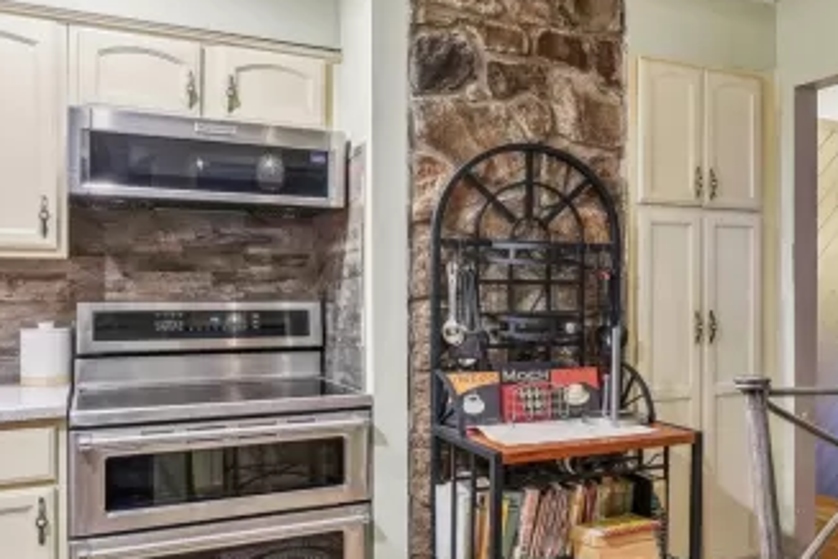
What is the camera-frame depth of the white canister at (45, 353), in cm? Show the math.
Edges: (45, 321), (45, 386)
True size across the view ~ 20.5 cm
Apparent size = 386 - 321 = 65 px
Focal length ~ 810 px
Depth = focal length * true size / apparent size = 810 * 20.5 / 65 = 255.5 cm
